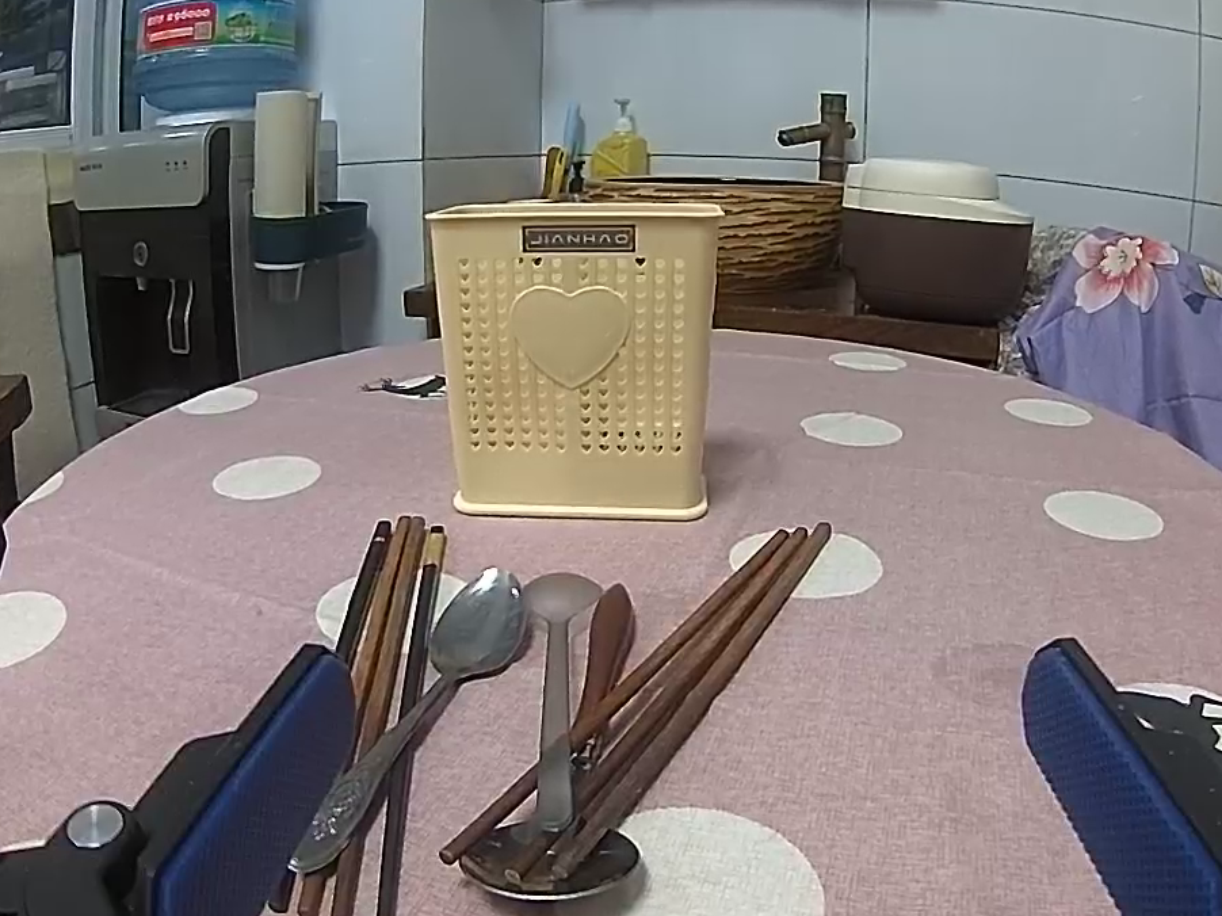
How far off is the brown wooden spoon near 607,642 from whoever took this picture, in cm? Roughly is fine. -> 30 cm.
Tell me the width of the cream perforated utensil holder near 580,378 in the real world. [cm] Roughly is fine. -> 13 cm.
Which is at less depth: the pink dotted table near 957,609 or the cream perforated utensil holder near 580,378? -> The pink dotted table.
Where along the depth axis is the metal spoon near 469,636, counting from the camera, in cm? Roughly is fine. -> 30 cm.
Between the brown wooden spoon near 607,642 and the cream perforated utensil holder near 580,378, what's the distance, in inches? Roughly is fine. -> 6 in.
